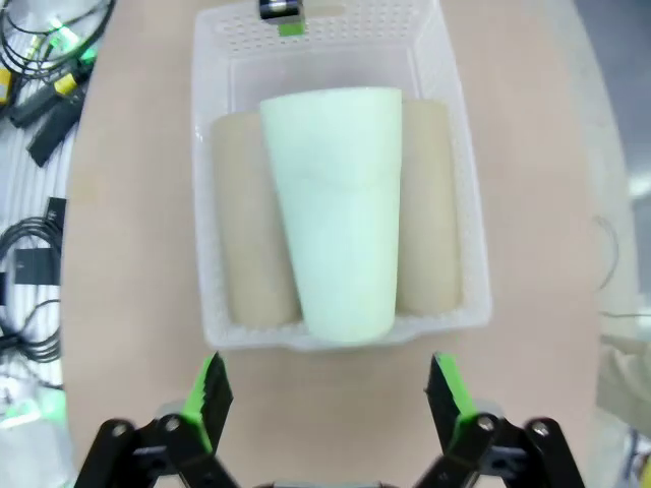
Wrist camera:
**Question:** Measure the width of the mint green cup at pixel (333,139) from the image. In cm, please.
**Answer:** 6.8 centimetres

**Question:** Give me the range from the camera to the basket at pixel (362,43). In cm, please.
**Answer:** 35.1 centimetres

